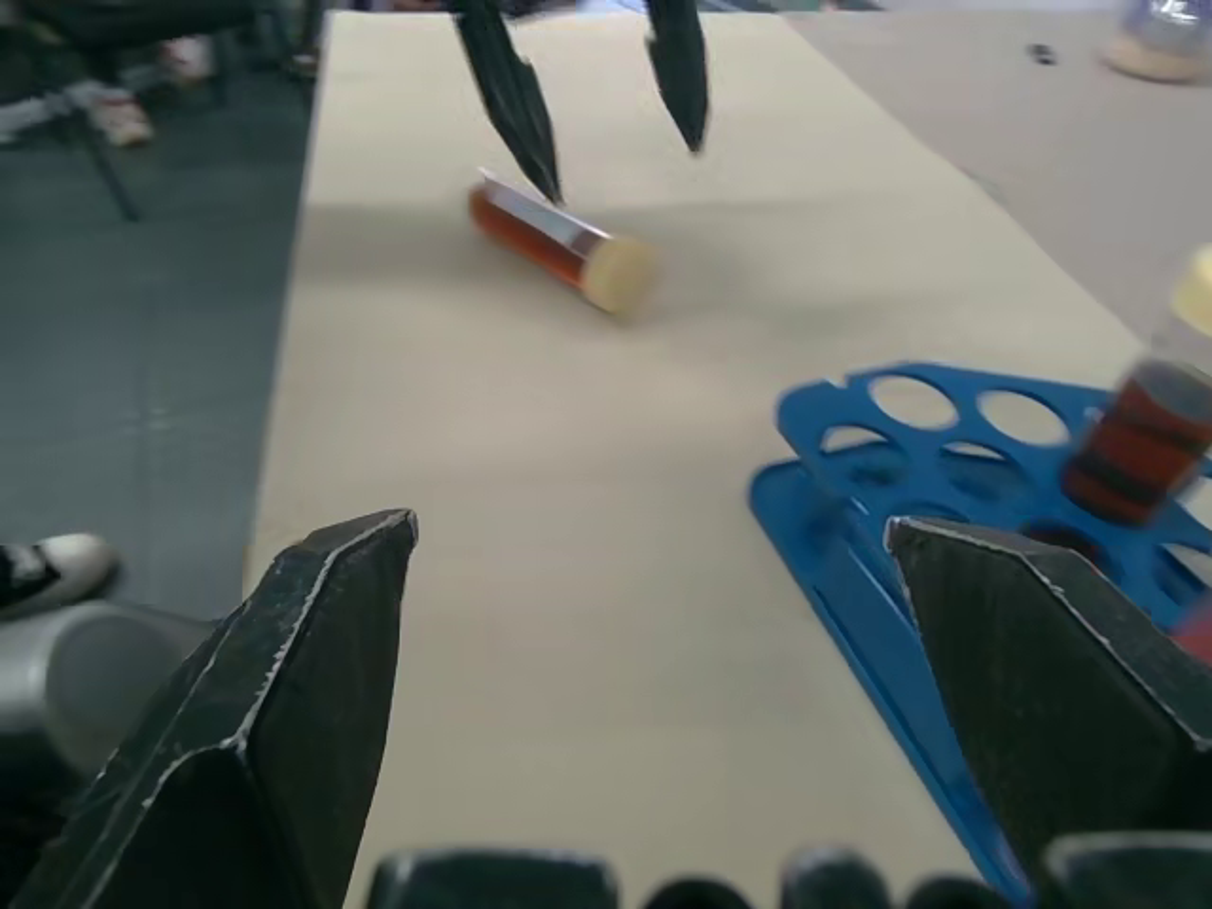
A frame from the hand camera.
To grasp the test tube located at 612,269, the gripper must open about 1.1 inches.
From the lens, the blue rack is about 9.1 inches away.
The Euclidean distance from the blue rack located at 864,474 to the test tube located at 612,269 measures 5.8 inches.
